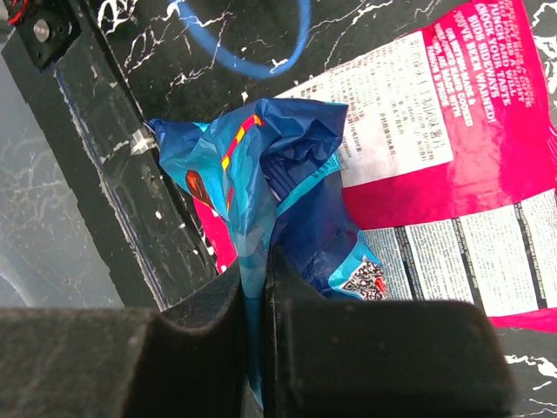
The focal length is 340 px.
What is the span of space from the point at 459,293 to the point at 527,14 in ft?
0.522

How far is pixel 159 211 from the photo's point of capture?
31.9 centimetres

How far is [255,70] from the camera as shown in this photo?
0.839ft

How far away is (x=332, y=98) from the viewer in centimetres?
19.1

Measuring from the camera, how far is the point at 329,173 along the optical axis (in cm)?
15.8

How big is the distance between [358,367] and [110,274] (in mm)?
379

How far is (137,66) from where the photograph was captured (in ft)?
0.981

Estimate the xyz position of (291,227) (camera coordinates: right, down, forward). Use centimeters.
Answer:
(0.6, 0.7, 14.9)

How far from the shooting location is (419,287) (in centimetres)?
19.6

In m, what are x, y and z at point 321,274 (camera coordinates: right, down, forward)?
(0.019, 0.029, 0.157)

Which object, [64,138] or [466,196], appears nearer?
[466,196]

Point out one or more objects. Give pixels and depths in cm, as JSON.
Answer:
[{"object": "pink packet", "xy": [513, 148], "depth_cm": 16.2}]

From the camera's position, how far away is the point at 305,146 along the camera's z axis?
136mm

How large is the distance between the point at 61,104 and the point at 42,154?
0.065 meters

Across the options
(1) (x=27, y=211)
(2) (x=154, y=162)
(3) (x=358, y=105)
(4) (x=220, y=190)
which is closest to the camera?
(4) (x=220, y=190)

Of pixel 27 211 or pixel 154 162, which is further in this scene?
pixel 27 211

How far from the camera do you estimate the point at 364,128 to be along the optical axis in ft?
0.615

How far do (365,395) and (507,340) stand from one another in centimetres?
1.5
